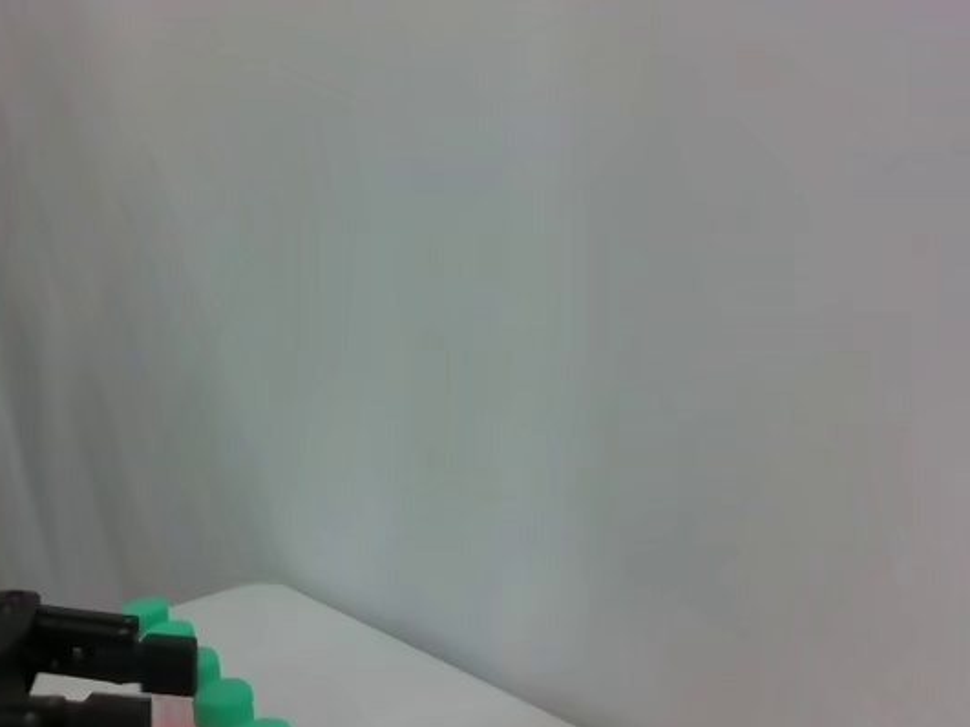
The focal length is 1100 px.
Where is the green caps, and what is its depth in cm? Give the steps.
Location: (223, 702)
Edge pixels: (194, 705), (253, 705)
Size in the image = 253 − 194 = 59 px
Real size ≈ 2.0 cm
Distance from the camera = focal length × real size ÷ size in the image = 1100 × 2.0 ÷ 59 = 37.3 cm
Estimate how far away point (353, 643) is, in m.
0.713
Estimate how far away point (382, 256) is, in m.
0.645
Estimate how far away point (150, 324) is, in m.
0.926
